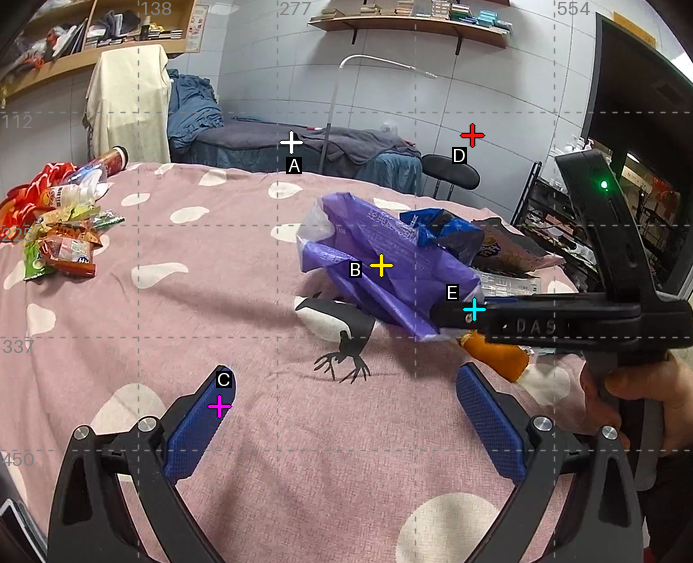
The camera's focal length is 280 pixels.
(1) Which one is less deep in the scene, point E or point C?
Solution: point C
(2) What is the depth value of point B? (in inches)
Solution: 8.2
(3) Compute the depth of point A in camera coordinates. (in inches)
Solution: 38.4
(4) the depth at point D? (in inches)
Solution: 46.8
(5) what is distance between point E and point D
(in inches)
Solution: 55.8
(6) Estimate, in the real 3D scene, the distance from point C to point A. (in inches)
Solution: 42.4
